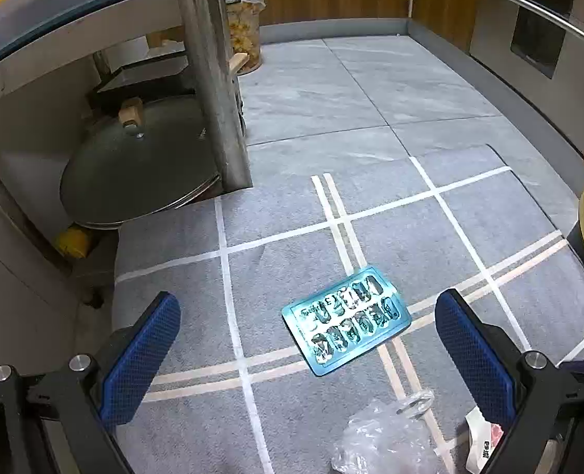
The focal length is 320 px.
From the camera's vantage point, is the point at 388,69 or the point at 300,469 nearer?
the point at 300,469

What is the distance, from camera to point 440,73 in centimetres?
101.0

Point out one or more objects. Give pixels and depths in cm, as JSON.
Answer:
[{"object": "grey rug", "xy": [288, 386], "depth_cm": 23.9}]

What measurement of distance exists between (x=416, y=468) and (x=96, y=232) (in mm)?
432

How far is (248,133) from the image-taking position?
0.829 m

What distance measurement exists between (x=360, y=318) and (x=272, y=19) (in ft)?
4.351

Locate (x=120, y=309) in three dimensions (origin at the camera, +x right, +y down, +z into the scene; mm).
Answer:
(-174, 76, 287)

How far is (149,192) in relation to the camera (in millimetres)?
388

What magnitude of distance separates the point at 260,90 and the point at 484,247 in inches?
34.96

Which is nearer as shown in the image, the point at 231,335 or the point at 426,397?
the point at 426,397

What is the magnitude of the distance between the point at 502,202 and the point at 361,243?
19.3 cm

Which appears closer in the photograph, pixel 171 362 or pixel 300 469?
pixel 300 469

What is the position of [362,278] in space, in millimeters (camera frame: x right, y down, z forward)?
(64, 39, 287)

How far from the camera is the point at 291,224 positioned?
0.337m

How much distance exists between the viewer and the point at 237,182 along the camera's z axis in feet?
1.204

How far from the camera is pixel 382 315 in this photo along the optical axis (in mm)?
263

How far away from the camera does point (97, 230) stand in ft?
1.216

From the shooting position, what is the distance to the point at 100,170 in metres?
0.429
